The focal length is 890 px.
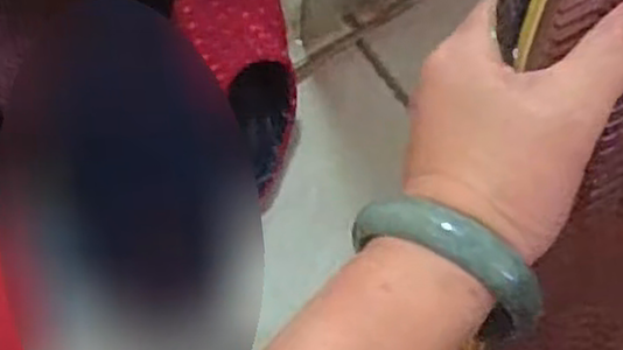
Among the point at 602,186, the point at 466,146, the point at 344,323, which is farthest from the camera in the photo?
the point at 602,186

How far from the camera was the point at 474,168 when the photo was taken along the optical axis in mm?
288

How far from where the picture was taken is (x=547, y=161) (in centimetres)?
28.7

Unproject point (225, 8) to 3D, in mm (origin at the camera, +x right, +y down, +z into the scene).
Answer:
(-75, -145, 775)

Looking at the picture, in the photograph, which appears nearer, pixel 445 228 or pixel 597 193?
pixel 445 228

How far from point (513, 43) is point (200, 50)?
46.5cm

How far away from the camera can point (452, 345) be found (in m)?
0.277

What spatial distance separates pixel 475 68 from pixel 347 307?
97 millimetres

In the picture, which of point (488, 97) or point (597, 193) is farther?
point (597, 193)

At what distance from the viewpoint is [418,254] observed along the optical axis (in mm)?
275

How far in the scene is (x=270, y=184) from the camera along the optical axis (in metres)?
0.820

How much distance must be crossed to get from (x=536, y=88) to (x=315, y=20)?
58.1 centimetres

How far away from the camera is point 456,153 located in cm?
29.4

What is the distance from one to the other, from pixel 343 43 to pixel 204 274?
0.261m

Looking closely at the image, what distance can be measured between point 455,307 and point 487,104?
6.9 cm

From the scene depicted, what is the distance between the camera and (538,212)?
28.9 centimetres

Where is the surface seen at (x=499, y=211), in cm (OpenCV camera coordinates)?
(5.9, 1.2, 28.3)

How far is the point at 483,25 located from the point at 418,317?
112 mm

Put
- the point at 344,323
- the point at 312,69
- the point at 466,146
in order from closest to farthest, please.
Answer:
the point at 344,323 < the point at 466,146 < the point at 312,69

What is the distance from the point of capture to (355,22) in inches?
34.42

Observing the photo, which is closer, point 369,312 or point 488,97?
point 369,312

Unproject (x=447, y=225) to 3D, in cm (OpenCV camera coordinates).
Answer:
(4.3, 1.6, 28.4)

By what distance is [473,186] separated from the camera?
0.285 m
